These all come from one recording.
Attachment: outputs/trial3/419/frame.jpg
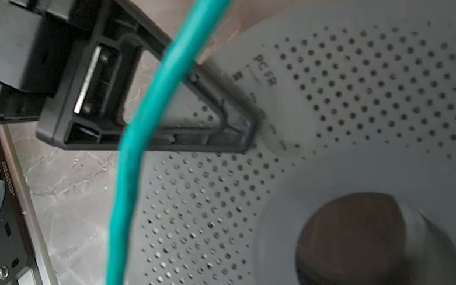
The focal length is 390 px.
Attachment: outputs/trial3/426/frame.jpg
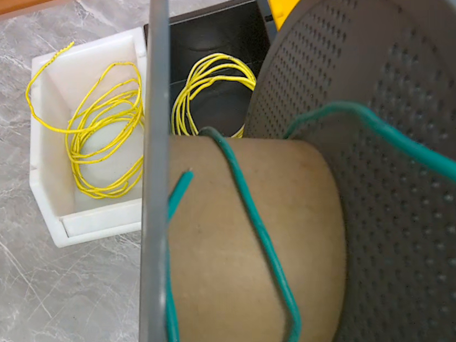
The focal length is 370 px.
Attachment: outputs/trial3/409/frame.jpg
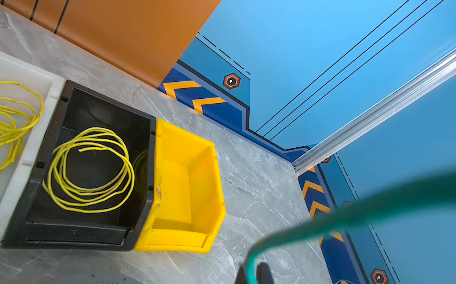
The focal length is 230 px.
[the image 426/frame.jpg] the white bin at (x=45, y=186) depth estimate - 12.4 in.
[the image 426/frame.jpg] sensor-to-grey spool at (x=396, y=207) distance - 4.1 in.
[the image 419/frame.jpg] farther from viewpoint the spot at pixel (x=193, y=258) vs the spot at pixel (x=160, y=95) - The spot at pixel (x=193, y=258).
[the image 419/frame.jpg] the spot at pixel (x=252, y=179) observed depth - 7.1 in.
